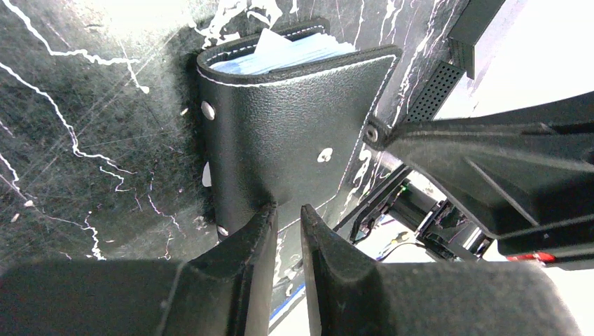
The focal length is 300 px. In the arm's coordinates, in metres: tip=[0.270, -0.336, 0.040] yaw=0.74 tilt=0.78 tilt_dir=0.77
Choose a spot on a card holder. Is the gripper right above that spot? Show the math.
Card holder: pixel (285, 115)
Where the gripper would land: (247, 173)
Offset right in the image ≈ 0.001 m
Offset up in the image ≈ 0.055 m
Image right, in the arm's axes = (cos(yaw), sin(yaw)) = (cos(0.74), sin(0.74)) = (0.738, 0.674)
Image up, in the arm's axes = (-sin(yaw), cos(yaw)) = (-0.674, 0.738)
Move = offset right * image right + offset up * image up = 0.001 * (0.738, 0.674) + 0.055 * (-0.674, 0.738) = (-0.036, 0.041) m
Goal = tip + move = (0.270, -0.336) + (-0.036, 0.041) = (0.234, -0.295) m
Length of the move = sqrt((-0.036)^2 + 0.041^2) = 0.055 m
Lined up (within 0.02 m)? 0.055 >= 0.02, so no
